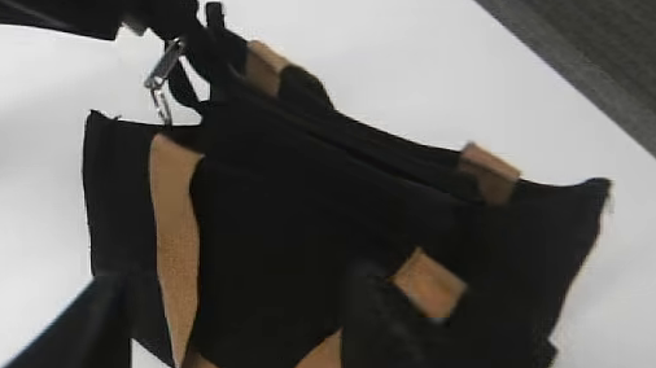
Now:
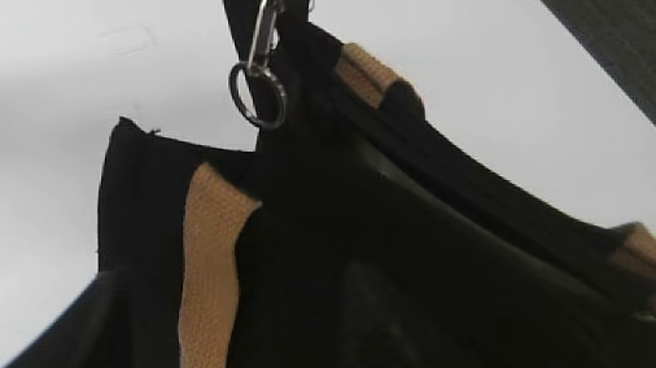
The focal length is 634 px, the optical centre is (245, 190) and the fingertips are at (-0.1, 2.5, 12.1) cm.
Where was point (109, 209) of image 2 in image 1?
[92, 182]
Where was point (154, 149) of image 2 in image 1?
[119, 130]
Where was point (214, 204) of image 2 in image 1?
[170, 161]
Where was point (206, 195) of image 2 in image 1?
[163, 155]
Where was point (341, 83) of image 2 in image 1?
[238, 79]
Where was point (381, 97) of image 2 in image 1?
[277, 80]
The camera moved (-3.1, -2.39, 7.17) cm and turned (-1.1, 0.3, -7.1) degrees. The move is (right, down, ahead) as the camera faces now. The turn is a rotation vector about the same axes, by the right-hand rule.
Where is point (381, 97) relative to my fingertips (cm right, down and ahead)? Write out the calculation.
Same point in image 1: (277, 80)
Lens distortion: small
With the camera's turn undone = (277, 80) rotated by (1.1, -0.3, 7.1) degrees = (288, 72)
Shift in x = 288 - 381 = -93 px
Pixels from centre = 288 - 245 = 43 px
Depth = (focal length * move right - pixels from centre * move ahead) / shift = (634 * (-3.1) - 43 * 7.17) / (-93) = (-1965.4 - 308.31) / (-93) = -2273.71 / (-93) = 24.4 cm
Right of the camera = (x - centre x) * depth / focal length = (381 - 245) * 24.4 / 634 = 5.2 cm
Down from the camera = (y - centre y) * depth / focal length = (97 - 190) * 24.4 / 634 = -3.6 cm
From the fingertips = (right, down, depth) - fingertips = (5.2, -3.6, 24.4) - (-0.1, 2.5, 12.1) = (5.3, -6.1, 12.3) cm
If I closed now, would that point be between the fingertips? no
